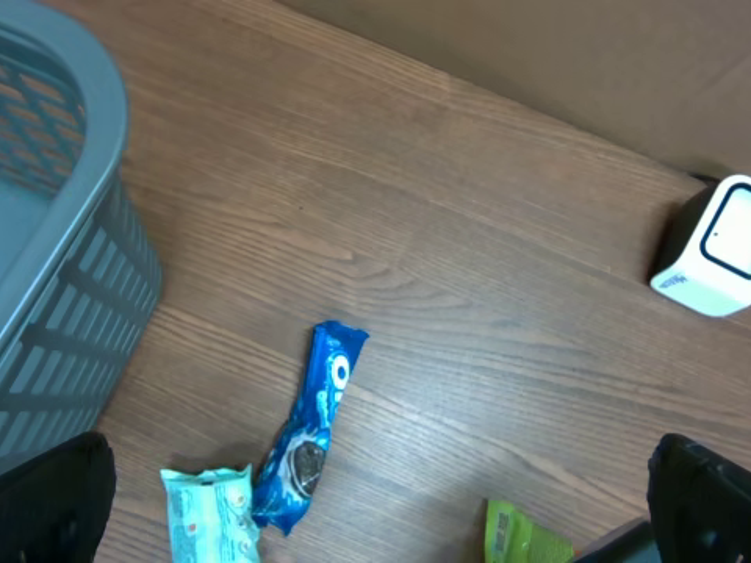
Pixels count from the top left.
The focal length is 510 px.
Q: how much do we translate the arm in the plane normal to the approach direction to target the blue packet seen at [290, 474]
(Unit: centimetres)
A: left by 7.2, down by 26.5
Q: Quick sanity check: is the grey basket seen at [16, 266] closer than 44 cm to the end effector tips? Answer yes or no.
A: Yes
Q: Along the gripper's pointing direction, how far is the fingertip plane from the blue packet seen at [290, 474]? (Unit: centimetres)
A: 24.7
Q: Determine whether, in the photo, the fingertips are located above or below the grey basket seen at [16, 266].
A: Below
